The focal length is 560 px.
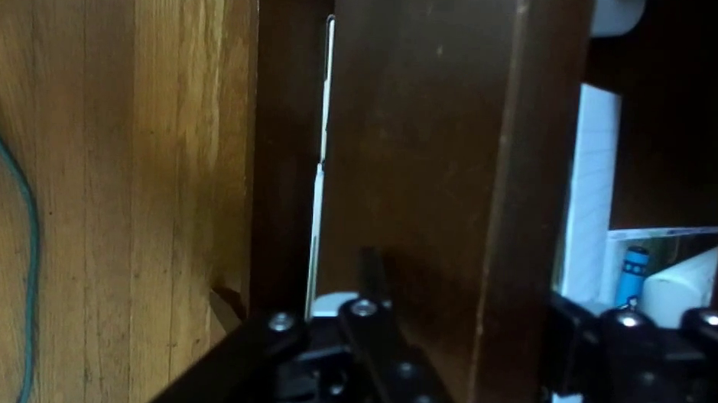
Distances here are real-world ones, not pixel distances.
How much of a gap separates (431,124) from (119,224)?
62.1 centimetres

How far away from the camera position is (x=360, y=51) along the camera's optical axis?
19.0 cm

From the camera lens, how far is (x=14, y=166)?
61.7 cm

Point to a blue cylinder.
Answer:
(631, 276)

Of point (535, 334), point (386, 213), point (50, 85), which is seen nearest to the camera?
point (535, 334)

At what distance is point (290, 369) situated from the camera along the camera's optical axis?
10.9 cm

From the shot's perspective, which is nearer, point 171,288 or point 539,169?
point 539,169

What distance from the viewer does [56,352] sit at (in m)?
0.68

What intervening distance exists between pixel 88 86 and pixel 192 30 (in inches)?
5.57

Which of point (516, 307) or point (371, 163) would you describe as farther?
point (371, 163)

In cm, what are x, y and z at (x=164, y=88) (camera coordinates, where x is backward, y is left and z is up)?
(-68.1, 24.0, 14.0)

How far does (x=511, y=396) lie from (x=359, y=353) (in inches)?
1.86

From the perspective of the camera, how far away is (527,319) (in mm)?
130

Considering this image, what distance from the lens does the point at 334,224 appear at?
0.21 metres

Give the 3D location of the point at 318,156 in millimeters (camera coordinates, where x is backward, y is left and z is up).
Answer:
(-598, 44, 48)

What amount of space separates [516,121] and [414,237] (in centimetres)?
4.6

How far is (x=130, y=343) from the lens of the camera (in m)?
0.71

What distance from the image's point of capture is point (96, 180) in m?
0.66
